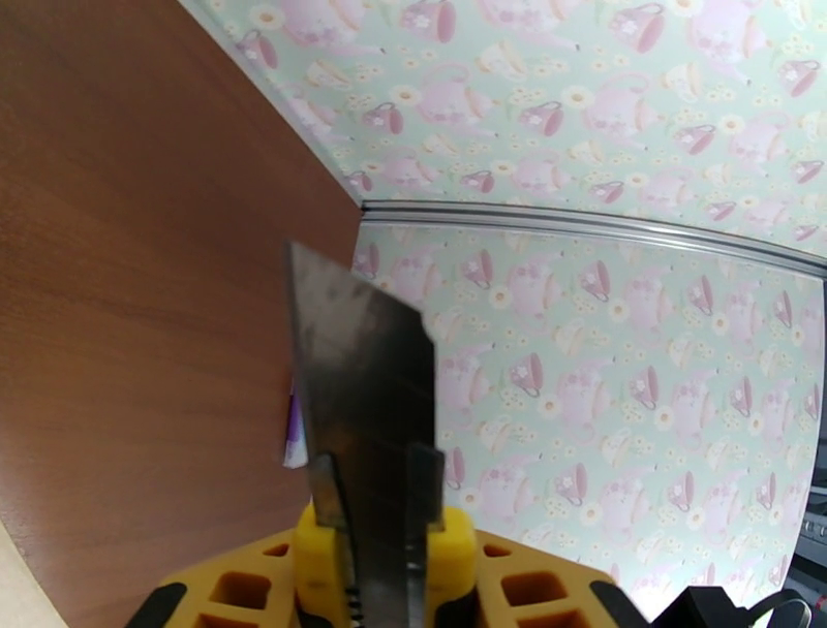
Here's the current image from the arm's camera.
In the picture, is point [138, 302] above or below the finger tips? above
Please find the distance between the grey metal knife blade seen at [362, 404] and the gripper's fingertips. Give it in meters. 0.045
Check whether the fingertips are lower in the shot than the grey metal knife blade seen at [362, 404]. yes
